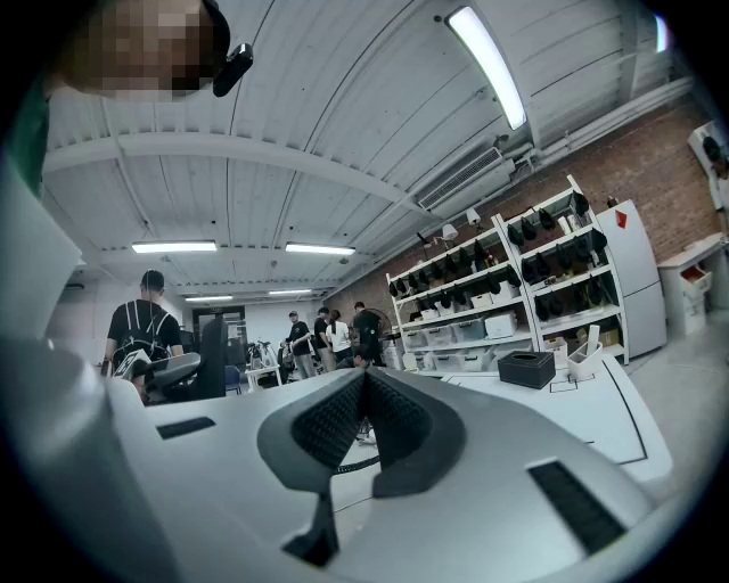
If I drew a straight line from pixel x=494, y=356 to pixel x=437, y=290, how long would it be (m)?
About 1.25 m

How far does pixel x=393, y=157 lie from the point of view of this shot (m)?
About 1.85 m

Pixel x=437, y=290 is how far from the camera (m)?
About 2.55 m

